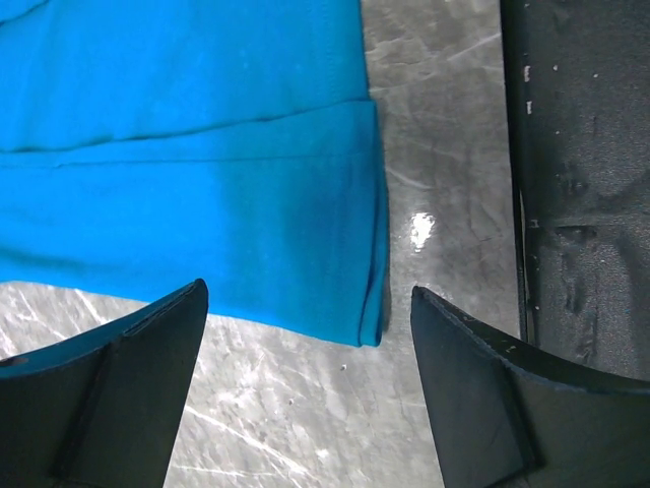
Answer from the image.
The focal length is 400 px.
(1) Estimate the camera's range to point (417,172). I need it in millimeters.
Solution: Around 158 mm.
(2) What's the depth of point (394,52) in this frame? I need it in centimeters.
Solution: Point (394,52) sits about 15.0 cm away.
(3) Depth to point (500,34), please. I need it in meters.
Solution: Roughly 0.134 m.
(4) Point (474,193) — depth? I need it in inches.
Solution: It's 6.0 in away.
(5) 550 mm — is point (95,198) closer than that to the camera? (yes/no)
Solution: yes
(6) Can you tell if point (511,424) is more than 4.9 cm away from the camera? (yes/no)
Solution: yes
